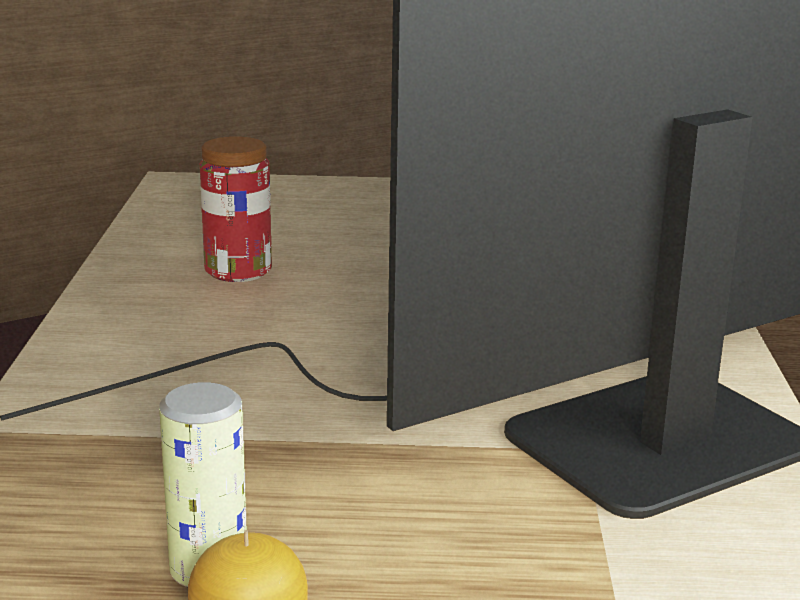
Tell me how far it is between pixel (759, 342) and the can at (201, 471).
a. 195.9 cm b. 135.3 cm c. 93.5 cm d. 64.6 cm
d.
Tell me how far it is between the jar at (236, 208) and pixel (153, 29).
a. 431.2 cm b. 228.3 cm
b.
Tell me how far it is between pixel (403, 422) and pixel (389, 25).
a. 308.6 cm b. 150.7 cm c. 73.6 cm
a.
